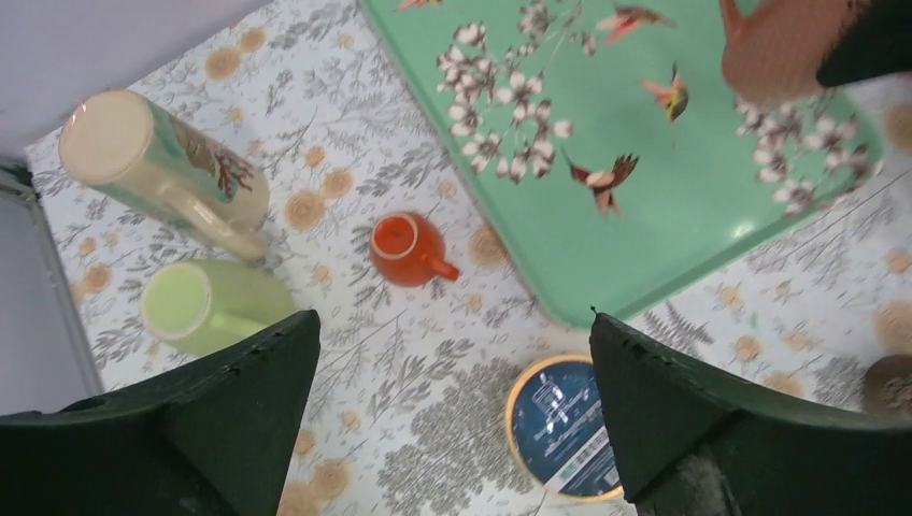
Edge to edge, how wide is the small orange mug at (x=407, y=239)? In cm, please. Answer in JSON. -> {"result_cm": 6.0}
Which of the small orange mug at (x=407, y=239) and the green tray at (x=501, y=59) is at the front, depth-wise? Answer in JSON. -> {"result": "small orange mug"}
